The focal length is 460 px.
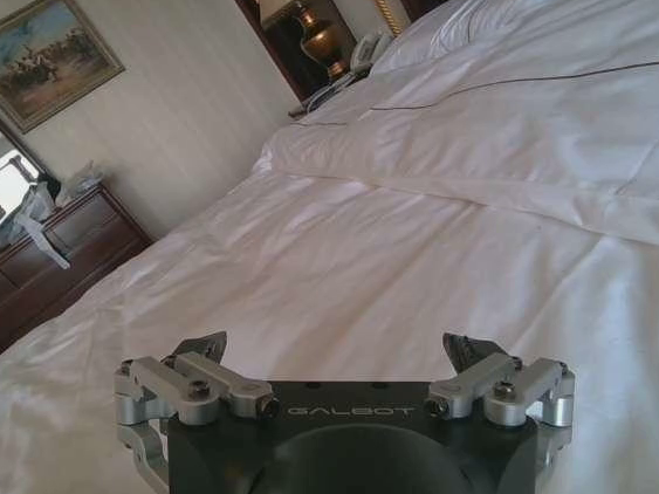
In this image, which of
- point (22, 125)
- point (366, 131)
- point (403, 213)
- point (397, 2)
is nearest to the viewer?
point (403, 213)

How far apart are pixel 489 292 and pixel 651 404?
159 mm

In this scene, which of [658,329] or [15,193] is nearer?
[658,329]

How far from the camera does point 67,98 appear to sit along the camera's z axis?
3.011 meters

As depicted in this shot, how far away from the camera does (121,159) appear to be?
127.02 inches

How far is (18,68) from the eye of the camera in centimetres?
285.9

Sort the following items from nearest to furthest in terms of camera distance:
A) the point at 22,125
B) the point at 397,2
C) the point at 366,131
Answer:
the point at 366,131, the point at 397,2, the point at 22,125

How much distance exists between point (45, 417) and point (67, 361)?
0.792 feet

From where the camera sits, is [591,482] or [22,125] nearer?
[591,482]

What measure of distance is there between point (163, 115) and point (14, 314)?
1649 millimetres

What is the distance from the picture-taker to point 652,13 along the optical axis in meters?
0.543

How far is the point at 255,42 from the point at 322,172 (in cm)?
287.4

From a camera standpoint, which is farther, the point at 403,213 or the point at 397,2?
the point at 397,2

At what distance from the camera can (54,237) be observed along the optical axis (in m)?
2.701

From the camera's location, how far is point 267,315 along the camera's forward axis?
25.17 inches

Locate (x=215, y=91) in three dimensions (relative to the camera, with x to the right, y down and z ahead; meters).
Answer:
(-0.863, -1.180, 3.427)

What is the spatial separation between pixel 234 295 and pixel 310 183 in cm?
43.8

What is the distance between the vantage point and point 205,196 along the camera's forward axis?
3517 millimetres

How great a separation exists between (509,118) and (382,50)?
1.635m

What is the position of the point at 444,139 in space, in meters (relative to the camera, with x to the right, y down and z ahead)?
(0.165, -0.154, 0.662)

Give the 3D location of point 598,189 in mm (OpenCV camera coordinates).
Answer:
(238, -52, 411)

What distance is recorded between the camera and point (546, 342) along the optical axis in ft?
1.163

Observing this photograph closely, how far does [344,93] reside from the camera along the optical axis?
1547 millimetres
